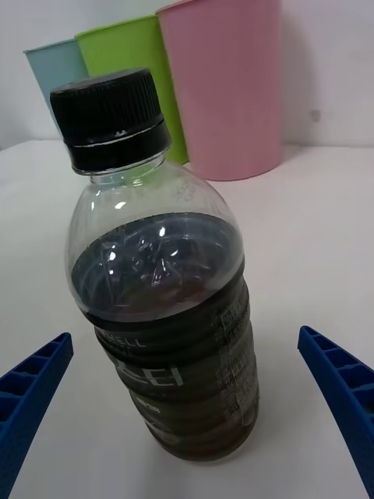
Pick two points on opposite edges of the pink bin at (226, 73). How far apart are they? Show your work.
Physical span ≈ 14.2 cm
Opposite edges: (175, 90), (280, 90)
Apparent span = 280 - 175 = 105 px
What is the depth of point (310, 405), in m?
0.177
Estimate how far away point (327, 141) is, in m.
0.495
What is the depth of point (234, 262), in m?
0.110
